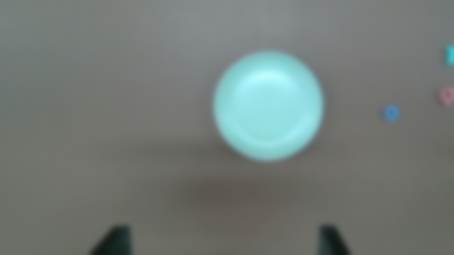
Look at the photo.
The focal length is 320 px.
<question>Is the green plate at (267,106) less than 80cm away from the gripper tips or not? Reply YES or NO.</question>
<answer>YES</answer>
